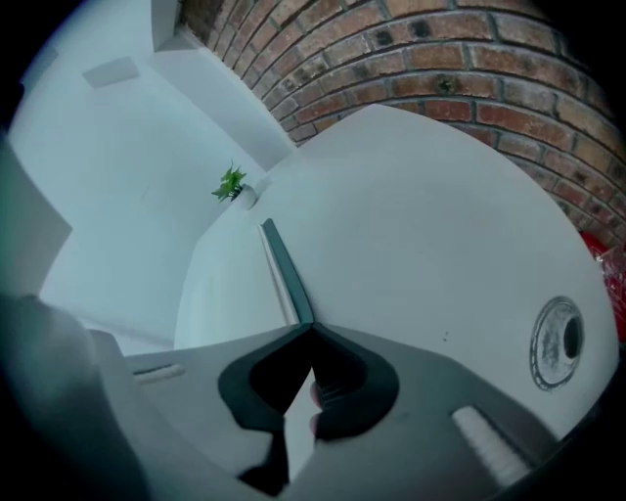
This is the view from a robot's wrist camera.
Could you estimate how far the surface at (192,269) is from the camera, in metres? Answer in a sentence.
The z-distance from the camera to the surface at (192,269) is 0.432 metres.
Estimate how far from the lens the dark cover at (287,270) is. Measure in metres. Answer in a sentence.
The z-distance from the camera to the dark cover at (287,270) is 0.174 metres.
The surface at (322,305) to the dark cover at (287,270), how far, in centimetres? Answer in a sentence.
The Euclidean distance from the surface at (322,305) to the dark cover at (287,270) measures 6.3 centimetres.
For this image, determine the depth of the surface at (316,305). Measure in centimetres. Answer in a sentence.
From the viewpoint of this photo, the surface at (316,305) is 13.7 centimetres away.
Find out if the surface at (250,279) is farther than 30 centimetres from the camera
No.
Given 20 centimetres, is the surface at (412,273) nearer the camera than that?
Yes.
